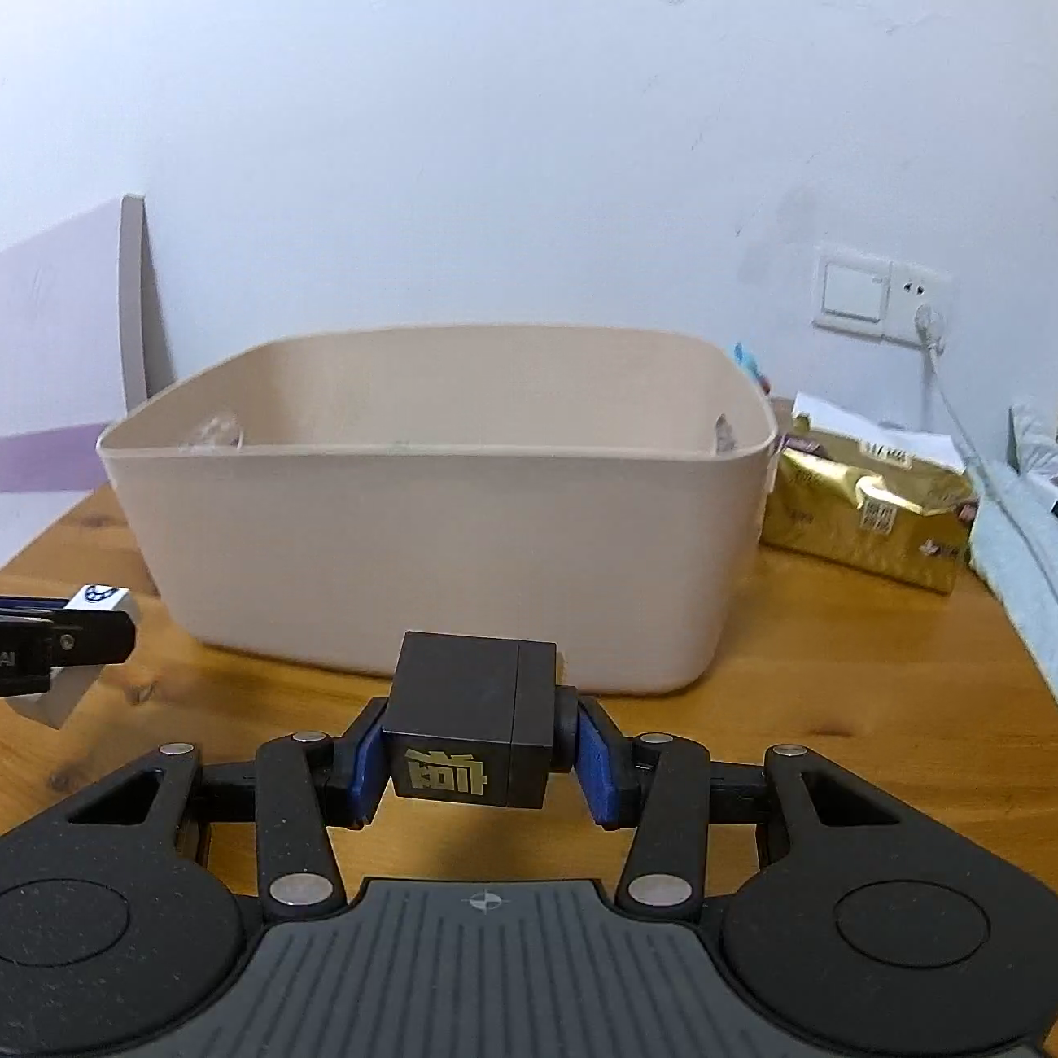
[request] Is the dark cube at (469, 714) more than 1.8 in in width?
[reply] No.
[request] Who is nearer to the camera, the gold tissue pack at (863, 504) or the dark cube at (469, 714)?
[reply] It's the dark cube.
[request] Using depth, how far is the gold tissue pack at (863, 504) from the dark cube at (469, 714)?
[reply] About 28.9 cm apart.
